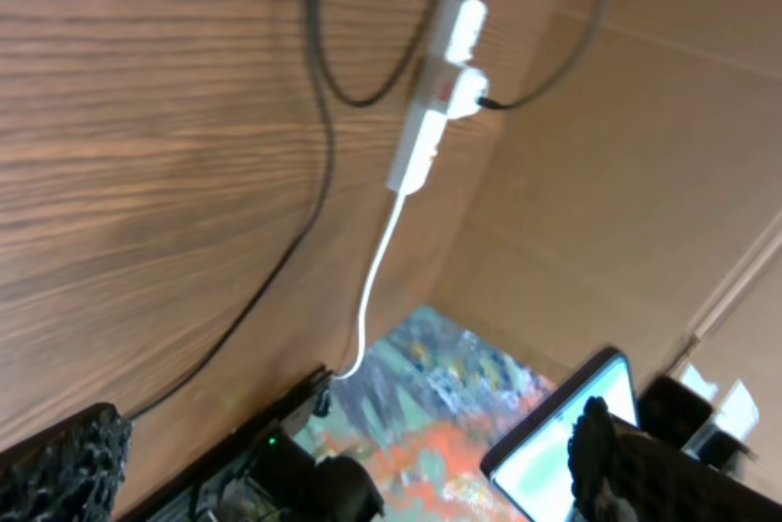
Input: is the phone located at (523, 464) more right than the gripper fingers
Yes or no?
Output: Yes.
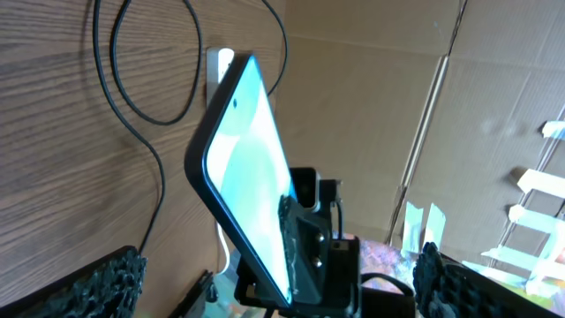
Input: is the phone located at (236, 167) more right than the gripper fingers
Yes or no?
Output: No.
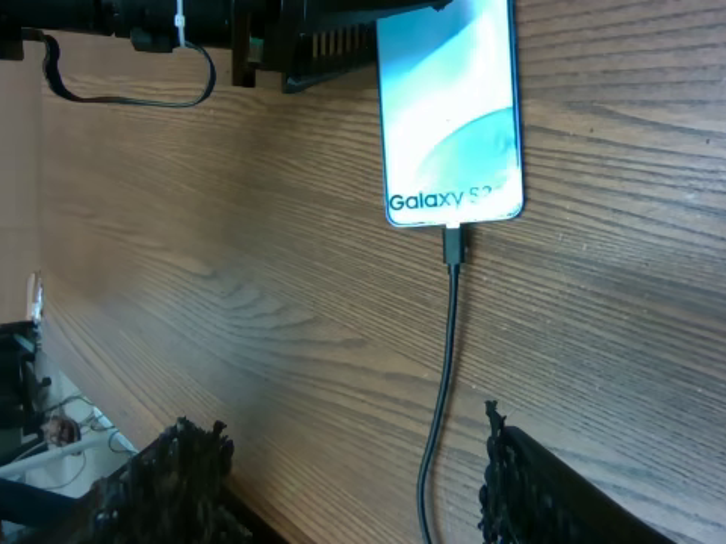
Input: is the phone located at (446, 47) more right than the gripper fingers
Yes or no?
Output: Yes.
